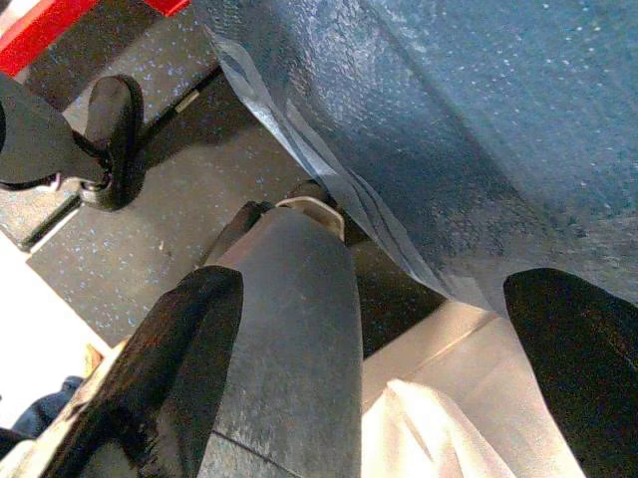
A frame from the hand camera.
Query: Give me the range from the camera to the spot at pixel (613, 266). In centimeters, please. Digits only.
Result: 10.3
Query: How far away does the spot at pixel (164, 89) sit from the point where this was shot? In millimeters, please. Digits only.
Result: 582
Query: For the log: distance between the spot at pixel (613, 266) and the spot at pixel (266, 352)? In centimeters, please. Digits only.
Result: 9.6
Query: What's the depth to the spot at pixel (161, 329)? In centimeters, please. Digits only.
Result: 6.8
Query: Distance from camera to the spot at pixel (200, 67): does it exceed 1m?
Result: No.
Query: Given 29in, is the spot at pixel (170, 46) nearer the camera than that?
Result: Yes.
